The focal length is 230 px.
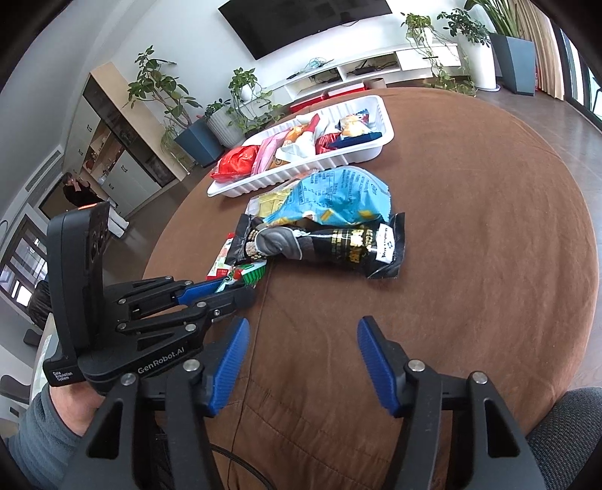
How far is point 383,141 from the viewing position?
205 millimetres

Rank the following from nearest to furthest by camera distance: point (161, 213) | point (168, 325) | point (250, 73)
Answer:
1. point (168, 325)
2. point (250, 73)
3. point (161, 213)

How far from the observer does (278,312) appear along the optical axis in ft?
0.577

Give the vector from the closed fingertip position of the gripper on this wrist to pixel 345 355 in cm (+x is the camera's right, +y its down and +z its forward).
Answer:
(2.6, 2.1, 0.3)

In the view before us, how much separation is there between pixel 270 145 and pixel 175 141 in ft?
8.417

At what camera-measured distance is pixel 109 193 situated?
3074 millimetres

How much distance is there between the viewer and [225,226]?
298 mm

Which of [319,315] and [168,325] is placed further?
[319,315]

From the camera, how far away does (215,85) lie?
1.760 meters

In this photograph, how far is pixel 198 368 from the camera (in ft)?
0.228

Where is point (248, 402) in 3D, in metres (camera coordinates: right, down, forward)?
(-0.038, 0.100, 0.139)

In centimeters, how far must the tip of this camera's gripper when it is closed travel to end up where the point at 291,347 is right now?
3.4

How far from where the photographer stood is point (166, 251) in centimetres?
36.0

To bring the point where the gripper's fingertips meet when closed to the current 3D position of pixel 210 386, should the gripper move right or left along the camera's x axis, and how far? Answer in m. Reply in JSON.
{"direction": "left", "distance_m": 0.031}

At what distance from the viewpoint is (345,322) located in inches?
5.75

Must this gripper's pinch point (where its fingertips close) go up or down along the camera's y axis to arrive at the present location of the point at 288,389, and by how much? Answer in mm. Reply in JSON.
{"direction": "down", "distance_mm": 47}

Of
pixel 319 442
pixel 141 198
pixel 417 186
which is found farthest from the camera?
pixel 141 198

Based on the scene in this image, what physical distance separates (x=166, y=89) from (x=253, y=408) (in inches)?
110.54

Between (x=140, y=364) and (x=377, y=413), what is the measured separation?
0.128 meters

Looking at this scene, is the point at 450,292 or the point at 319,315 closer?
the point at 450,292

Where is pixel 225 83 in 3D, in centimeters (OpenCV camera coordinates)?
(-77.6, -182.1, 174.3)

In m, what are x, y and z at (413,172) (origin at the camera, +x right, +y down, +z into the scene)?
(0.111, -0.089, 0.198)

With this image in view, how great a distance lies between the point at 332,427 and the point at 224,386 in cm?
7.7

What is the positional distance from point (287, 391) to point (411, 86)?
2.291 meters

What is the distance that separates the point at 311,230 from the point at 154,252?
0.382 m

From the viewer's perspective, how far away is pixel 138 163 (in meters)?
2.532

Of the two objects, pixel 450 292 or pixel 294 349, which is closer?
pixel 450 292
